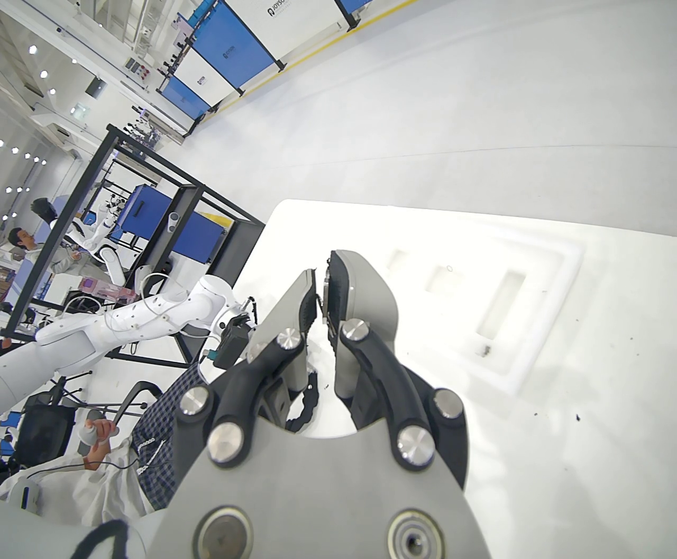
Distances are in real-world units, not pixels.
The direct distance between pixel 226,409 and pixel 244,82 works out to 5.01 metres.
Pixel 244,82 lies at roughly 3.88 metres from the camera.
Comparing pixel 340,187 and pixel 226,409, the smaller distance from the camera belongs to pixel 226,409.
The camera sees pixel 56,168 at a depth of 4.45 metres.
The estimated depth of pixel 290,344 from the camera is 0.08 metres.
Comparing how far pixel 61,236 and pixel 136,176 are from the camera, the nearer is pixel 61,236.
A straight line from pixel 290,344 to pixel 136,176 would be 5.89 metres long.
